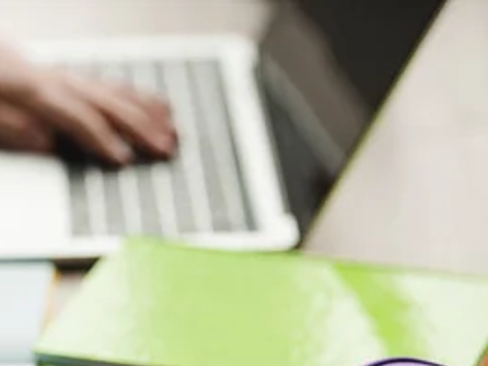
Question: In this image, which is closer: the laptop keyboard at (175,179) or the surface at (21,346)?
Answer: surface at (21,346)

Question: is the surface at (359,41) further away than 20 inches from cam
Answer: Yes

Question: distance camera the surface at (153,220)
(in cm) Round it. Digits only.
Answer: 127

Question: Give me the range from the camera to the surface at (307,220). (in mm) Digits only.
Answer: 1258

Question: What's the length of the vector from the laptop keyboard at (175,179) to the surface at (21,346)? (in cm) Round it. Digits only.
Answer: 23

